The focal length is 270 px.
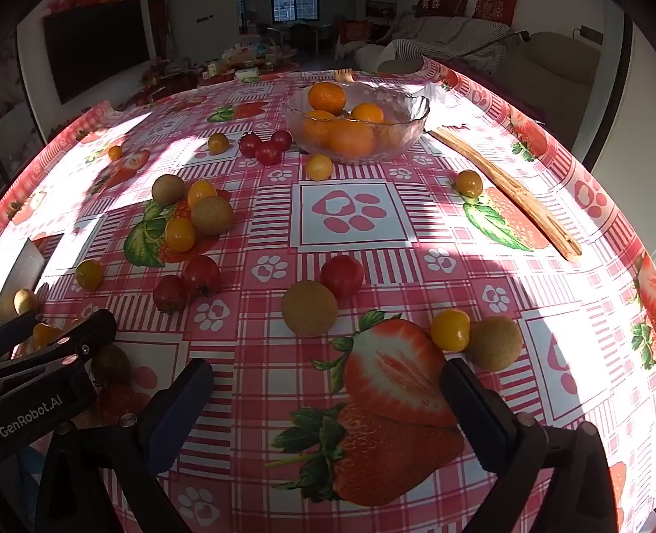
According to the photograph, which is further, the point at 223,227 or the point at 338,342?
the point at 223,227

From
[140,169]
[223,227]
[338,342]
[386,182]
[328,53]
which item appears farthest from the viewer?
[328,53]

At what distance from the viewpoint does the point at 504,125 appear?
262mm

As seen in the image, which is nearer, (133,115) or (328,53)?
(133,115)

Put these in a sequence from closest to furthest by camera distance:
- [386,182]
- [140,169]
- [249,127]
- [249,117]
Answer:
[386,182] → [140,169] → [249,127] → [249,117]

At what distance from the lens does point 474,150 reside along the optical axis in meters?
0.23

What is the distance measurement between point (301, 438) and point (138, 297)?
12.2 cm

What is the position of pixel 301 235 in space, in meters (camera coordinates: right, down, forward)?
(-0.016, -0.018, 0.160)

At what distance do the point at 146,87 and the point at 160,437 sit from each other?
3.77m

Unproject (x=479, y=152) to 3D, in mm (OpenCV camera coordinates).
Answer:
(168, -130, 248)

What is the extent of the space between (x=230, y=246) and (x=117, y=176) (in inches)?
8.78

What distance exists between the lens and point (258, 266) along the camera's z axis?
0.476 ft

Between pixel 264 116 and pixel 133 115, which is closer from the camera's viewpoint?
pixel 264 116

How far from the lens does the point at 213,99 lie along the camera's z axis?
385mm

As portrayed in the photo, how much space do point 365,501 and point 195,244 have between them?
165mm

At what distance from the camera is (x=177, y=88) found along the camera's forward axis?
7.990 ft

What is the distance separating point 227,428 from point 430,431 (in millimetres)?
85

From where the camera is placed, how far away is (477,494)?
0.229 feet

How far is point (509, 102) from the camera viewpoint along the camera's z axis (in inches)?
24.02

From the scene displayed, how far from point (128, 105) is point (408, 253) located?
3.29 metres

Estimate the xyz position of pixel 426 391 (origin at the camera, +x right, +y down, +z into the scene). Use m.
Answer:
(0.043, 0.054, 0.103)

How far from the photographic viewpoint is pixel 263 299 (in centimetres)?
13.2

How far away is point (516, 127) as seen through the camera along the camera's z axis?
0.799ft
